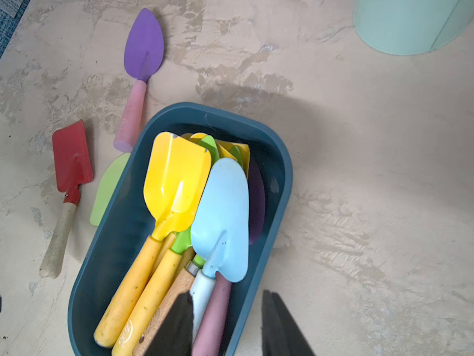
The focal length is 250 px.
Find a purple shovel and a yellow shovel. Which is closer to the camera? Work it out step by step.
Purple shovel: pixel (143, 48), depth: about 38.9 cm
Yellow shovel: pixel (178, 169), depth: about 25.6 cm
Comparison: 25.6 < 38.9
Closer to the camera: yellow shovel
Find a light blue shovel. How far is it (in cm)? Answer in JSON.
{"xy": [218, 232], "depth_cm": 22.8}
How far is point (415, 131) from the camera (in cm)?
24.1
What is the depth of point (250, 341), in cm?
24.7
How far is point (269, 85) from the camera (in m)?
0.307
